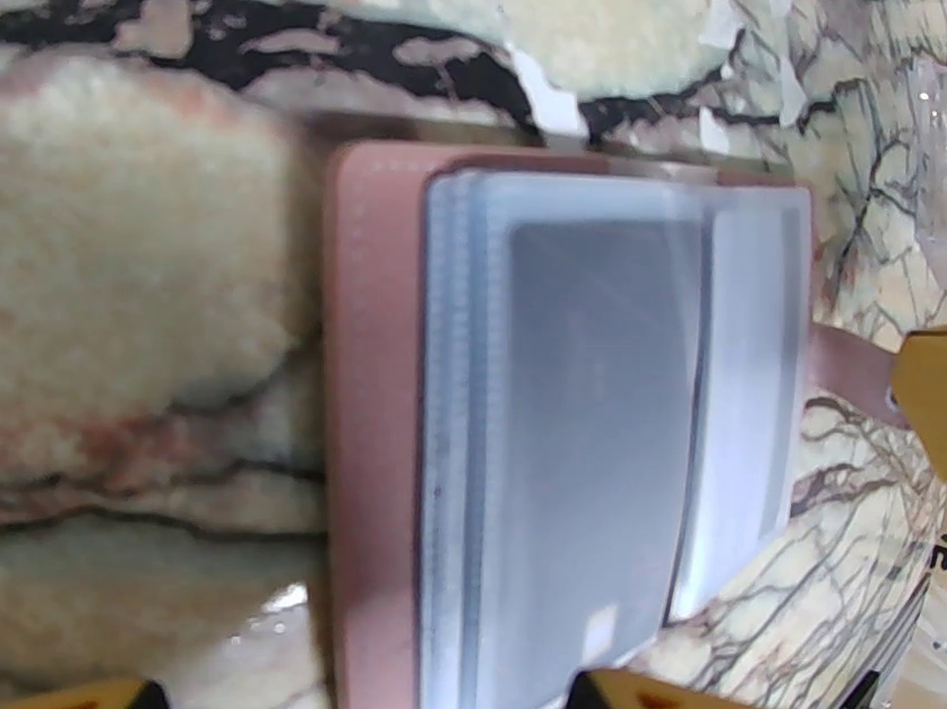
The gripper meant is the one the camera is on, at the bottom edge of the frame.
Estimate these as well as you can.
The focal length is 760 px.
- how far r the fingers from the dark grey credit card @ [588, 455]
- Around 6.0 centimetres to the dark grey credit card @ [588, 455].
